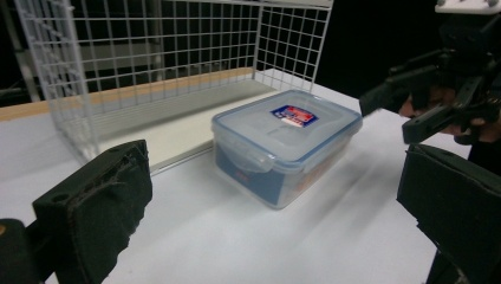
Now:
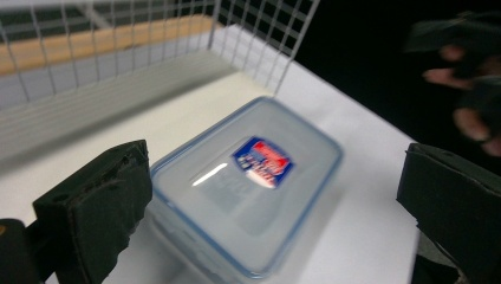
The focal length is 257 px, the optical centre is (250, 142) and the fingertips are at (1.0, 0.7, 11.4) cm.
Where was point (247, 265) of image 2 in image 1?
[283, 158]
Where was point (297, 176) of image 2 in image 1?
[321, 123]
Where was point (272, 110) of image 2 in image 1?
[300, 95]
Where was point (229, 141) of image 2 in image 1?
[268, 106]
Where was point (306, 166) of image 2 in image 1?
[328, 120]
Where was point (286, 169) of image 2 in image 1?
[312, 119]
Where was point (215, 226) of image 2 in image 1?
[259, 139]
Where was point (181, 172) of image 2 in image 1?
[235, 117]
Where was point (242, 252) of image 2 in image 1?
[279, 152]
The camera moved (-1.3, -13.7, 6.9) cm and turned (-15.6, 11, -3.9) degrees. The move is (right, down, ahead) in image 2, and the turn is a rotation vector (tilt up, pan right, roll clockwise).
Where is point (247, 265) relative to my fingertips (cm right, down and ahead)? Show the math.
Match in image 1: (283, 158)
Lens distortion: small
Corrected for the turn = (283, 158) rotated by (15.6, -11, 3.9) degrees = (235, 88)
Disparity in y = 88 - 265 = -177 px
Pixels from centre = 88 - 142 = -54 px
Depth = (focal length * move down - pixels from centre * move ahead) / disparity = (257 * (-13.7) - (-54) * 6.9) / (-177) = (-3520.9 - (-372.6)) / (-177) = -3148.3 / (-177) = 17.8 cm
Right of the camera = (x - centre x) * depth / focal length = (247 - 250) * 17.8 / 257 = -0.2 cm
Down from the camera = (y - centre y) * depth / focal length = (265 - 142) * 17.8 / 257 = 8.5 cm
Offset = (right, down, depth) - fingertips = (-0.2, 8.5, 17.8) - (1.0, 0.7, 11.4) = (-1.2, 7.8, 6.4) cm
Would the fingertips close on that exact spot? no
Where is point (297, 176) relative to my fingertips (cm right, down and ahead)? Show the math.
Match in image 1: (321, 123)
Lens distortion: small
Corrected for the turn = (321, 123) rotated by (15.6, -11, 3.9) degrees = (276, 55)
Disparity in y = 55 - 176 = -121 px
Pixels from centre = 55 - 142 = -87 px
Depth = (focal length * move down - pixels from centre * move ahead) / disparity = (257 * (-13.7) - (-87) * 6.9) / (-121) = (-3520.9 - (-600.3)) / (-121) = -2920.6 / (-121) = 24.1 cm
Right of the camera = (x - centre x) * depth / focal length = (297 - 250) * 24.1 / 257 = 4.4 cm
Down from the camera = (y - centre y) * depth / focal length = (176 - 142) * 24.1 / 257 = 3.2 cm
Offset = (right, down, depth) - fingertips = (4.4, 3.2, 24.1) - (1.0, 0.7, 11.4) = (3.4, 2.5, 12.7) cm
Would the fingertips close on that exact spot? no
